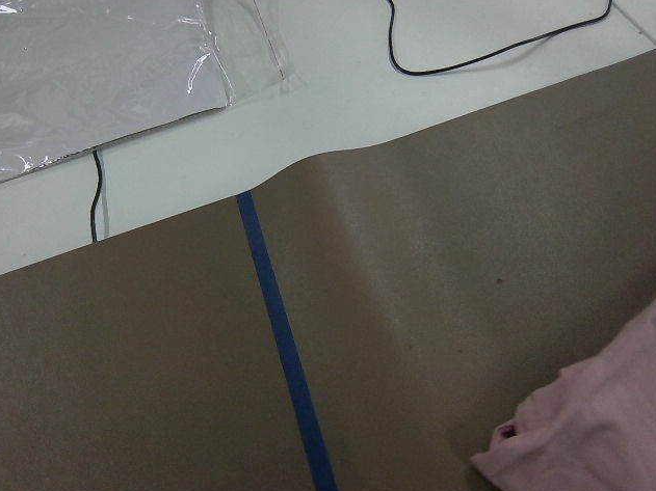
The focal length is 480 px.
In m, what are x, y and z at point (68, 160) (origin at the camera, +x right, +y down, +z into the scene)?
(-0.270, -0.089, 0.502)

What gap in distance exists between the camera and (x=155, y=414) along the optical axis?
254 mm

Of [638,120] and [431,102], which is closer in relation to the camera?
[638,120]

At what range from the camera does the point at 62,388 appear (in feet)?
0.881

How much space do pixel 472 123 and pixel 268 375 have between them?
20.4cm

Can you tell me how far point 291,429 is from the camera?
24.0 centimetres

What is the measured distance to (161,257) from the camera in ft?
0.987

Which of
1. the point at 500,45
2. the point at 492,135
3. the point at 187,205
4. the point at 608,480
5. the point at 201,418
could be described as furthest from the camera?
the point at 500,45

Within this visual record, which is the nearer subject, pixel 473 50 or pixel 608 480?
pixel 608 480

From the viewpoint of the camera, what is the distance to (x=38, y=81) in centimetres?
56.1

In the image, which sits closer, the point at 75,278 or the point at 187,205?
the point at 75,278

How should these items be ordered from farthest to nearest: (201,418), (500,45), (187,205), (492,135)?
(500,45)
(187,205)
(492,135)
(201,418)

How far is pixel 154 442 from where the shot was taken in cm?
24.7

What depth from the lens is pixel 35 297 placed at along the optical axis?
0.986 ft

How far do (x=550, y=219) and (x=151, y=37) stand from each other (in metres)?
0.501

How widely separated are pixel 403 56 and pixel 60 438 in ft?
1.479

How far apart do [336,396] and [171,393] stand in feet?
0.293

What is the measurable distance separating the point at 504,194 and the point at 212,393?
0.201 m

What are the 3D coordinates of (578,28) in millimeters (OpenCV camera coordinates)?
(255, -222, 493)

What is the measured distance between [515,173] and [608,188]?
0.052 m

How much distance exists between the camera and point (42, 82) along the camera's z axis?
56.0cm

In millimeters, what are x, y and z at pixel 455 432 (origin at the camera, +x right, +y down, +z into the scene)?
(61, 89, 228)

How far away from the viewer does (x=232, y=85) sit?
52.2 cm
